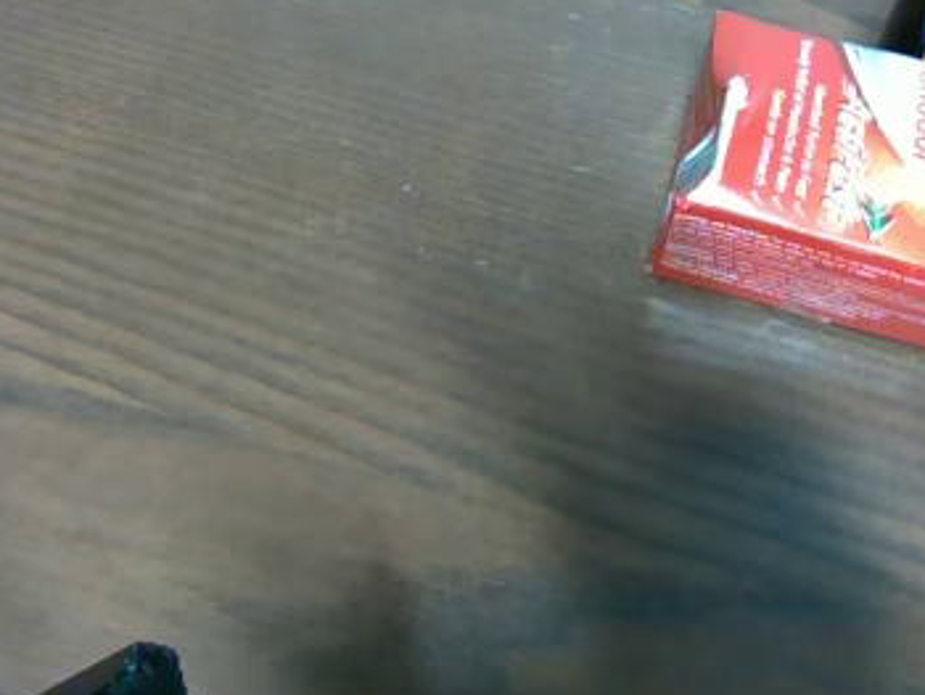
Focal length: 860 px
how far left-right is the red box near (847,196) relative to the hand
right 6.4 centimeters

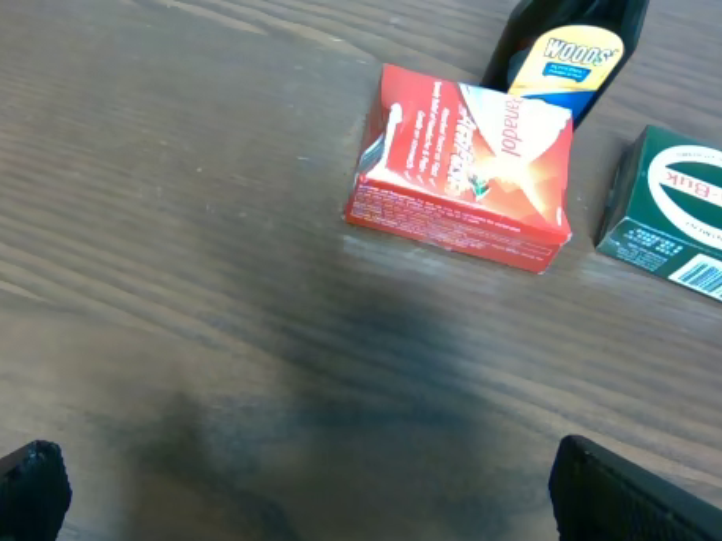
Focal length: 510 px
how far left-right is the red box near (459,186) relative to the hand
right 6.3 centimeters

